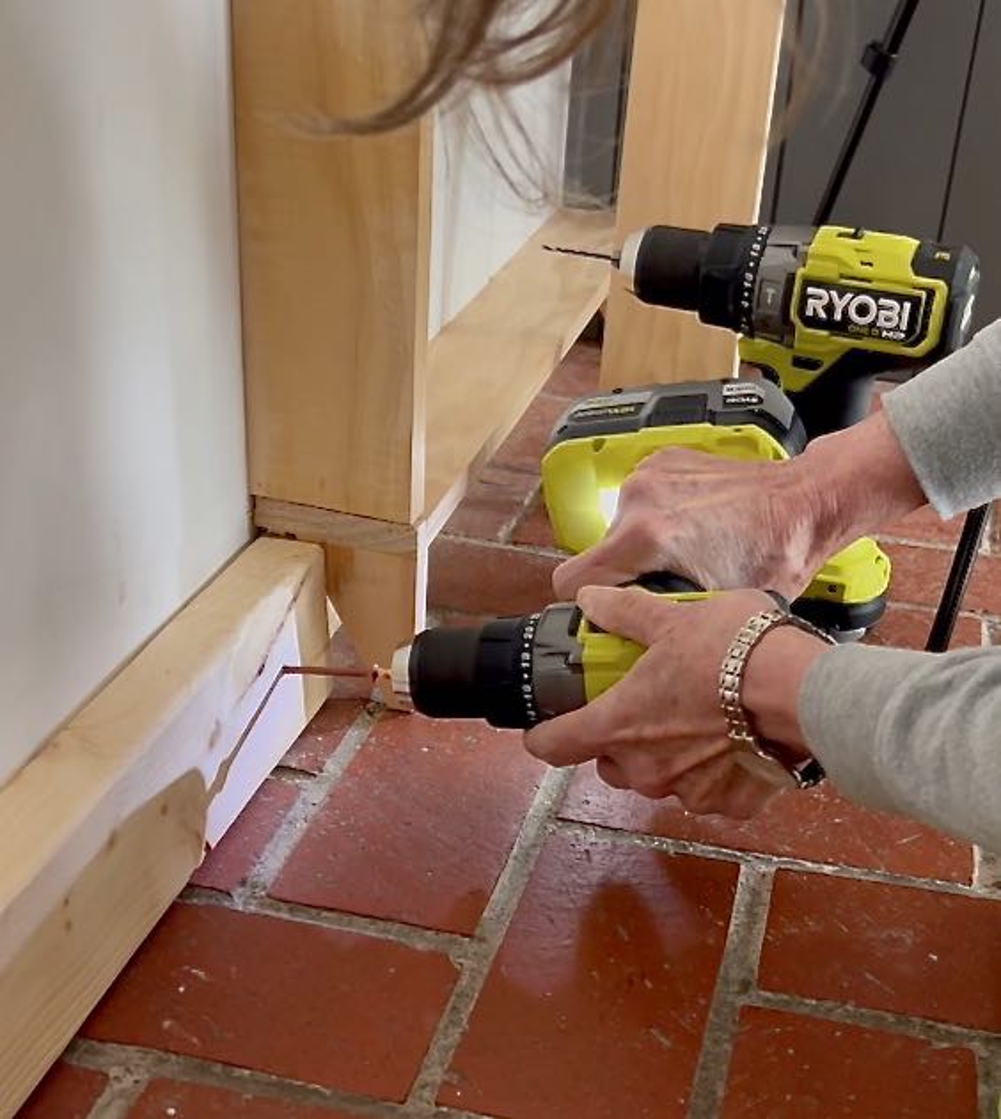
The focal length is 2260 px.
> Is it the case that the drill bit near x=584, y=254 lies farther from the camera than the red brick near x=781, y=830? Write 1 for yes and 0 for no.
1
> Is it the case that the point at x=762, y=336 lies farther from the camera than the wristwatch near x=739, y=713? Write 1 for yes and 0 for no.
1
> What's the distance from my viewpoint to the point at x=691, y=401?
Maybe 115.4 centimetres.
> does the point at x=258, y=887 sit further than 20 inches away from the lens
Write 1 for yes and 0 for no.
1
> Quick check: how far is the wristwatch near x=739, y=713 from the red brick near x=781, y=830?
22.2 centimetres or so.
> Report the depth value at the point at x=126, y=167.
Its depth is about 91.4 centimetres.
